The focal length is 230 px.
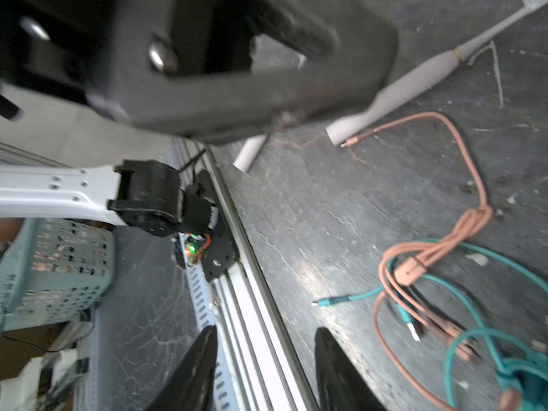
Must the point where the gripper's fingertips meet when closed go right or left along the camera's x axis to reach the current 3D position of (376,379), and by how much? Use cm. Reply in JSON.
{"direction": "right", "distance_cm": 9.4}

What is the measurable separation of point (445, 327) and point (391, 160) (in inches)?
5.97

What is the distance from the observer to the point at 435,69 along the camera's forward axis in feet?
0.760

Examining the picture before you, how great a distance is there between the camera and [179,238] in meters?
0.422

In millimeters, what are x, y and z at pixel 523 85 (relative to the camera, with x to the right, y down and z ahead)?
(216, -97, 205)

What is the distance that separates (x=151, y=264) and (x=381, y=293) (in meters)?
0.439

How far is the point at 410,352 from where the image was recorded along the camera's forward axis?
0.201 metres

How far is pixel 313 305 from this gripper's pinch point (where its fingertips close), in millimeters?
178

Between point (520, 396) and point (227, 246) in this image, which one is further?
point (227, 246)

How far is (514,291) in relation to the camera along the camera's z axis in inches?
6.92

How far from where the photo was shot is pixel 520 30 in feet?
0.710

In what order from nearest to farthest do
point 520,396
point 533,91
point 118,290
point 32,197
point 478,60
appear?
point 520,396
point 533,91
point 478,60
point 32,197
point 118,290

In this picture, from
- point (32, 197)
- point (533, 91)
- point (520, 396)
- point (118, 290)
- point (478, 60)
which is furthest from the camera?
point (118, 290)

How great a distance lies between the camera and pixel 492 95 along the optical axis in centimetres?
21.6

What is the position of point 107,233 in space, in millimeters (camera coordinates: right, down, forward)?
(-441, 70, 596)

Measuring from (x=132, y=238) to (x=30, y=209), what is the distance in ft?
1.022

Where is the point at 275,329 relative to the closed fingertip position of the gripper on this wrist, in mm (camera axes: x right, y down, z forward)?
(3, 89, 182)

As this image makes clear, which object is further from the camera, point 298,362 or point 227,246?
point 227,246

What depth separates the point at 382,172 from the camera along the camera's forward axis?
0.254 meters

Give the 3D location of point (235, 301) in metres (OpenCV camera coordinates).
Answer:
(-0.056, 0.126, 0.324)

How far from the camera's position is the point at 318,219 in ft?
0.930

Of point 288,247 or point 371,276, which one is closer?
point 371,276

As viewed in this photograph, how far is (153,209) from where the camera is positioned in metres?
0.282

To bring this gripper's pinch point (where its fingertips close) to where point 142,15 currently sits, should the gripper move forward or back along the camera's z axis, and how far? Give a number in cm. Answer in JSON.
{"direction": "back", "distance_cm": 3.3}

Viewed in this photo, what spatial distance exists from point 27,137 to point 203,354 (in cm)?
67.0

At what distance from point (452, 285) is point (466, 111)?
152mm

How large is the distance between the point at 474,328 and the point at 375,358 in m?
0.082
